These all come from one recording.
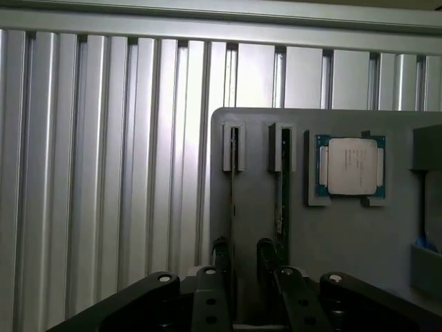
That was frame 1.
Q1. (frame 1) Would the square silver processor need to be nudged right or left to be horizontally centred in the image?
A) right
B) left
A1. B)

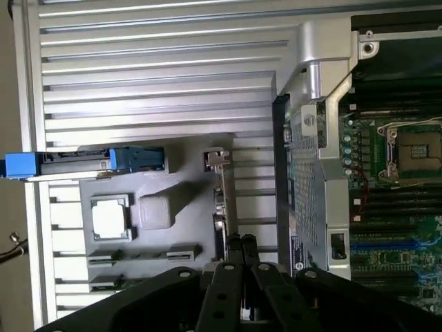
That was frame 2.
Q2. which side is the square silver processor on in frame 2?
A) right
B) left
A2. B)

